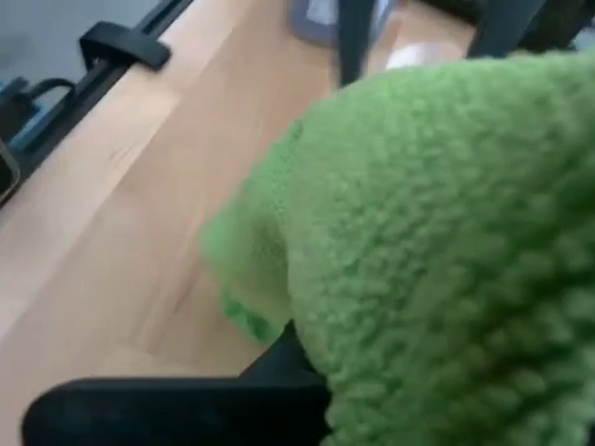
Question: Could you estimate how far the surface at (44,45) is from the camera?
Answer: 52.2 inches

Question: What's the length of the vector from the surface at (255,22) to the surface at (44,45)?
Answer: 51.5 inches

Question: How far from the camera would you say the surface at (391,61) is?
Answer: 15.2 inches

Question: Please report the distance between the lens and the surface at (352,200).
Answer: 2.8 inches

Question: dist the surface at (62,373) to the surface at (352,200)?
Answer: 7.1 inches

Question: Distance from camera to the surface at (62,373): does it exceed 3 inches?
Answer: yep

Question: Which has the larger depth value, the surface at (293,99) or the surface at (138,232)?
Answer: the surface at (293,99)

